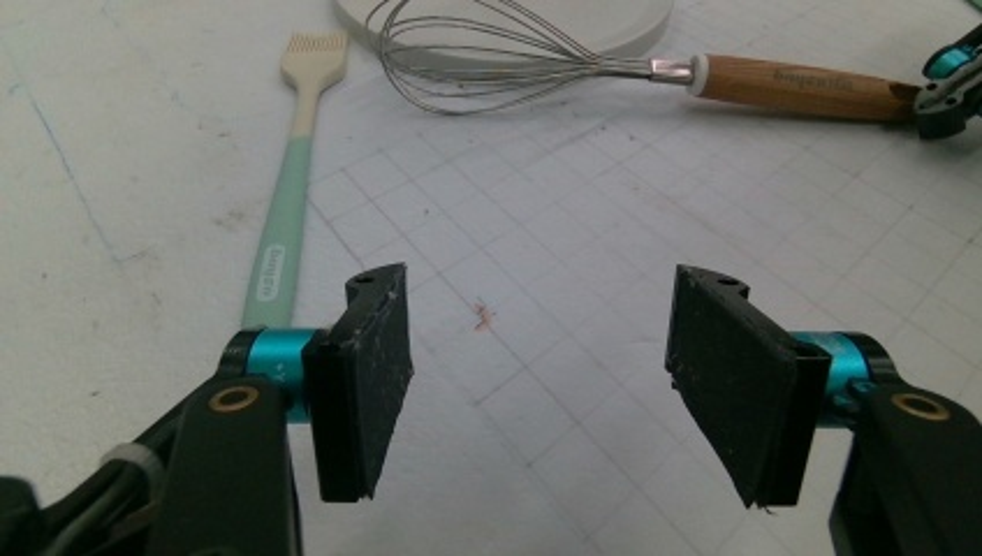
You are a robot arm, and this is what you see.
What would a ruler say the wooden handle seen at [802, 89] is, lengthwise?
It's 10.6 cm long.
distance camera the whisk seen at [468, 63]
Maybe 24.9 cm.
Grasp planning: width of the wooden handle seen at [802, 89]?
2.0 cm, roughly.
